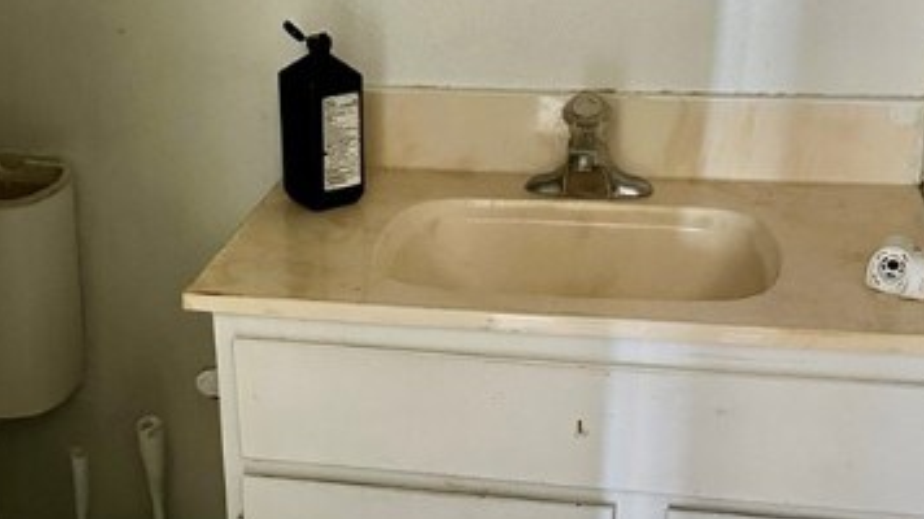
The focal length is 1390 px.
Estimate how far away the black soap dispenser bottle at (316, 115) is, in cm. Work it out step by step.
Opposite edges: (318, 32), (324, 211)
Actual size ≈ 21.4 cm
Size in the image = √((324 − 318)² + (211 − 32)²) = 179 px
Depth = focal length × actual size ÷ size in the image = 1390 × 21.4 ÷ 179 = 166.2 cm
